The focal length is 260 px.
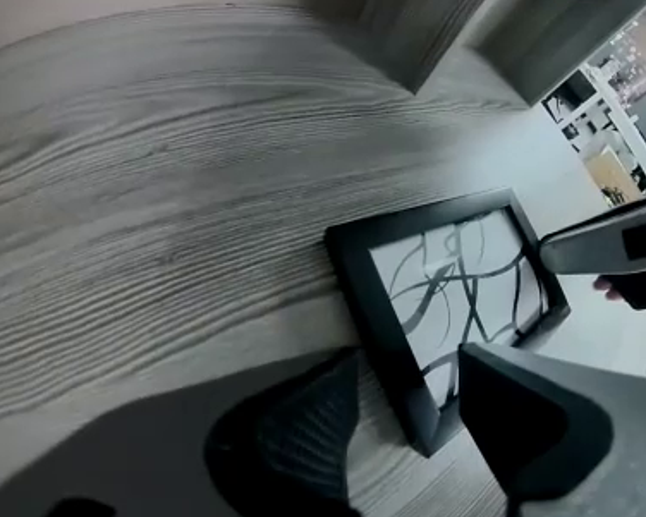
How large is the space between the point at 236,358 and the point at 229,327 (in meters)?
0.01

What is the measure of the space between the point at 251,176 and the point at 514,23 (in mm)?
431

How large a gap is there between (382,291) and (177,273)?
8.6 centimetres

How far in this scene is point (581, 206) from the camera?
188mm

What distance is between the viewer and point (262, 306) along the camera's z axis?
11.1cm

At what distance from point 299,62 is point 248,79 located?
0.04 metres

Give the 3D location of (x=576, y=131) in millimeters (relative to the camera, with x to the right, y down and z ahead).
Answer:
(2565, -1302, 1625)

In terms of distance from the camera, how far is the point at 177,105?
0.13 meters

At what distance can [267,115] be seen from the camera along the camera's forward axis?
0.456 feet

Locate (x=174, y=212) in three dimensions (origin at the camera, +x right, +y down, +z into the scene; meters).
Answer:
(-0.066, -0.018, 0.113)

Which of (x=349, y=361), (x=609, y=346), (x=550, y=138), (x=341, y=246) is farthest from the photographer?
(x=550, y=138)

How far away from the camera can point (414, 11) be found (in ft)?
0.46

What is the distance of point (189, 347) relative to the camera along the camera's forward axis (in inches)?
3.92

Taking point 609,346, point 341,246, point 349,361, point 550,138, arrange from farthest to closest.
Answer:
point 550,138
point 609,346
point 341,246
point 349,361

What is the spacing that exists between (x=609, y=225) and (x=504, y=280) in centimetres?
7.2

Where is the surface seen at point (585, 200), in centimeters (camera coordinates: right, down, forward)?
(30.4, -6.2, 19.8)

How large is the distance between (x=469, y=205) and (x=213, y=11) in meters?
0.25

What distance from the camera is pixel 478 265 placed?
0.438ft

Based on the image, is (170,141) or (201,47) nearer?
(170,141)

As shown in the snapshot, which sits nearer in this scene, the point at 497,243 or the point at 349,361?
the point at 349,361

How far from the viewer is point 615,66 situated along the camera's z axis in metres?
0.79

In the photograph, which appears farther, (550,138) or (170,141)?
(550,138)

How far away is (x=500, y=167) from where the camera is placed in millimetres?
173
